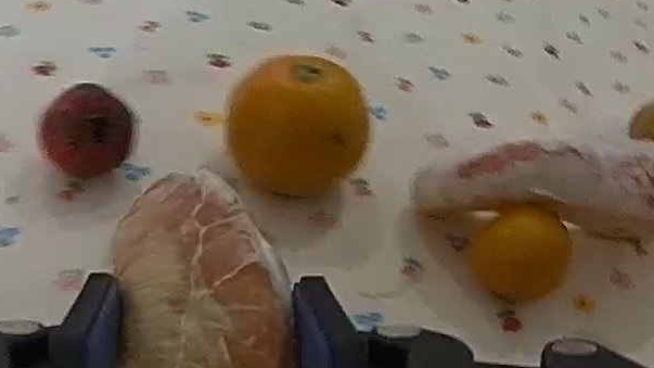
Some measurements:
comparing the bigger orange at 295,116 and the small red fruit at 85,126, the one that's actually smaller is the small red fruit.
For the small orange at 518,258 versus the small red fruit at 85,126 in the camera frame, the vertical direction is down.
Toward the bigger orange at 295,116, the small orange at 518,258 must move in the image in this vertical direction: up.
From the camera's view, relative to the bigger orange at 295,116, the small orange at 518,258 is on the right.
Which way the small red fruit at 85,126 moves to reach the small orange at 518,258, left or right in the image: right.
